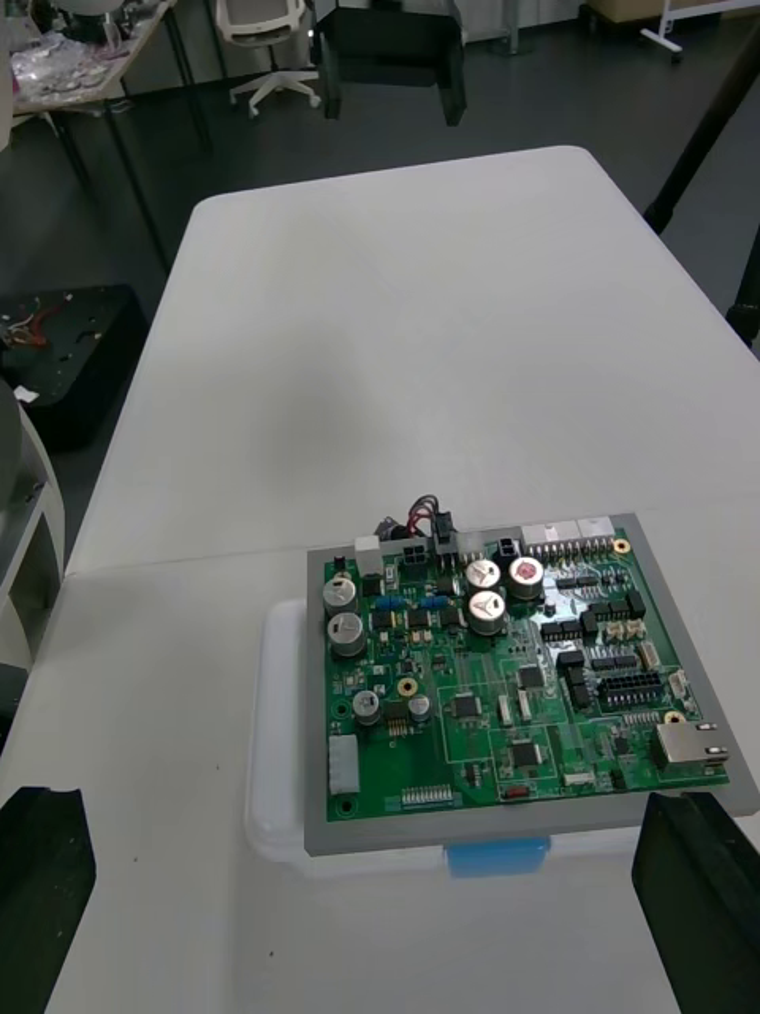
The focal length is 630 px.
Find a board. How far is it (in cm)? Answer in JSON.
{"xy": [553, 699], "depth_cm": 29.5}
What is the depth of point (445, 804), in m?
0.270
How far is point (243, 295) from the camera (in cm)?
89.1
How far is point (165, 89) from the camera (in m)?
4.141
